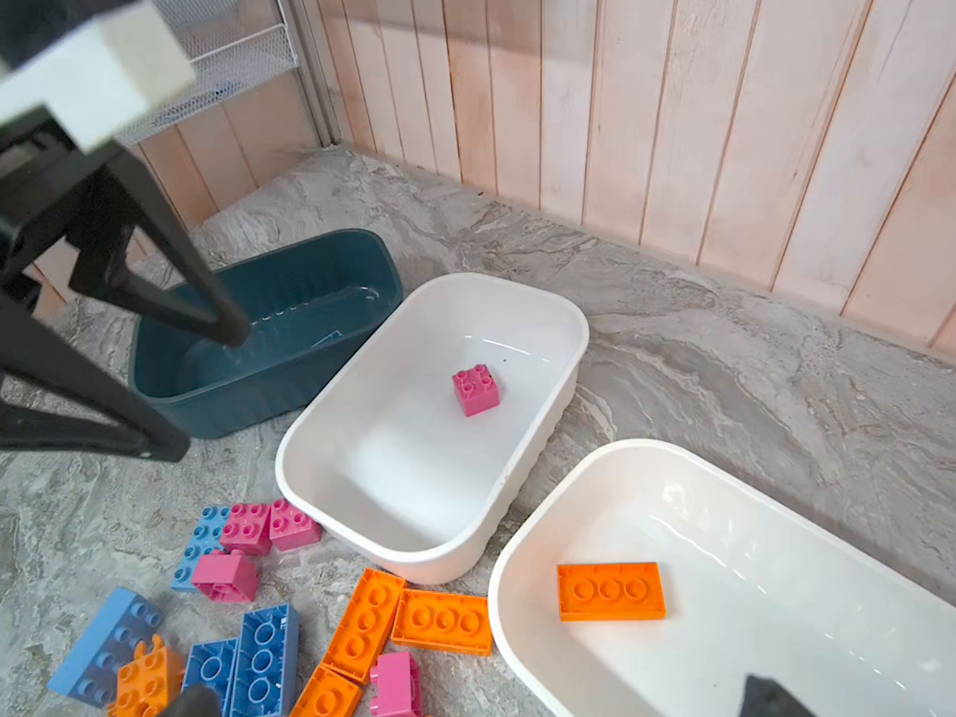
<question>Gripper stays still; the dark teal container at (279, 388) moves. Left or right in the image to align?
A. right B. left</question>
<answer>A. right</answer>
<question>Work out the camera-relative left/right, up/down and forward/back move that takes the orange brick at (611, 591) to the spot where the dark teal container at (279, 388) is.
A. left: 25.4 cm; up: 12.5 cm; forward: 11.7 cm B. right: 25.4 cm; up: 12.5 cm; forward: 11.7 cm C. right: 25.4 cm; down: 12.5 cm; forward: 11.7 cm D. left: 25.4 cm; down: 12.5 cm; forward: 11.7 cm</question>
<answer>A. left: 25.4 cm; up: 12.5 cm; forward: 11.7 cm</answer>
